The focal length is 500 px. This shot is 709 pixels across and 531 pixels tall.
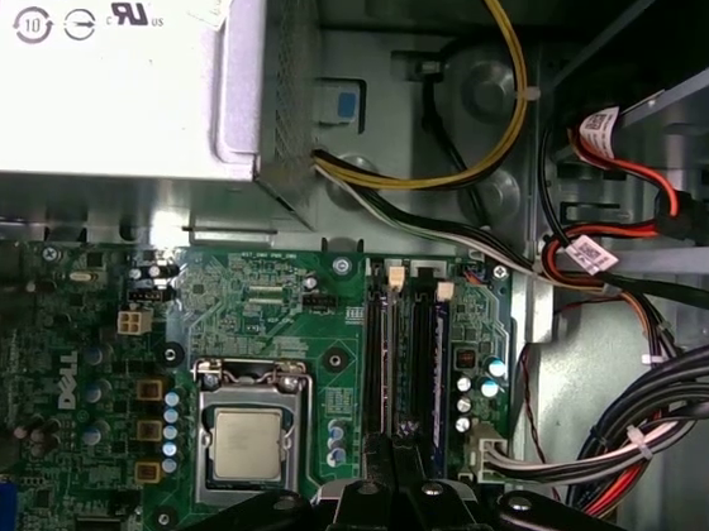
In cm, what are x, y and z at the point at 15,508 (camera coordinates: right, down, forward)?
(-15.4, 11.1, 22.9)

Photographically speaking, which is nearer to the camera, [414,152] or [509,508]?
[509,508]

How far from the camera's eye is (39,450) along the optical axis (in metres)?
0.227

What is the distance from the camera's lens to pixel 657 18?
0.511 feet

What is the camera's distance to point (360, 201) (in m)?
0.223

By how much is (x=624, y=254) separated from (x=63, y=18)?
0.161 meters

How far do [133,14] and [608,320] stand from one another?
0.788 ft

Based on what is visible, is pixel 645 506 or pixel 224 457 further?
pixel 645 506

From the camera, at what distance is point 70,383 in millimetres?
229

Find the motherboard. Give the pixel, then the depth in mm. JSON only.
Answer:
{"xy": [274, 291], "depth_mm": 230}

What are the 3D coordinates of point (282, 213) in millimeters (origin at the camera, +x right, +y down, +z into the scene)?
(-21, -15, 147)

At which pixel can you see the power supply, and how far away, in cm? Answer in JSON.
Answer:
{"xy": [147, 138], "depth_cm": 8.8}

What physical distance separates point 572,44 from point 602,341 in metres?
0.145

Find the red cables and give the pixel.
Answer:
(646, 173)

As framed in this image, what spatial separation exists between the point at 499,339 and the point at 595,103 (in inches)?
4.32

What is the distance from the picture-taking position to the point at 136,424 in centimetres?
22.9

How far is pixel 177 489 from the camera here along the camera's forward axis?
22.9 cm

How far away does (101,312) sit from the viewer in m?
0.230

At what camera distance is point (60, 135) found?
0.088m

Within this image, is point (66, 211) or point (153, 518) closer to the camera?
point (66, 211)

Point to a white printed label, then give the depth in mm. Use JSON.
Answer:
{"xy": [96, 13], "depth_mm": 88}
